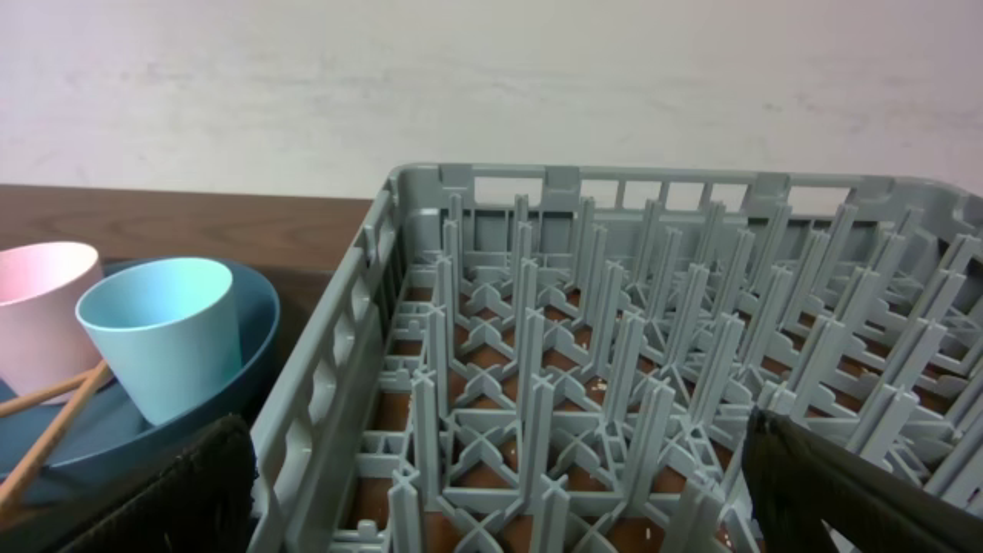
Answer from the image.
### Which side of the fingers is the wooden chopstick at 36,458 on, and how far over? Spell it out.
left twenty centimetres

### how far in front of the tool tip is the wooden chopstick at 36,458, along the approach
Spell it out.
nine centimetres

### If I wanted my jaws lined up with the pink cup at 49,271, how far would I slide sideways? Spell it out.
left twenty-eight centimetres

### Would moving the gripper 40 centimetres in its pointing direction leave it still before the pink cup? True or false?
false

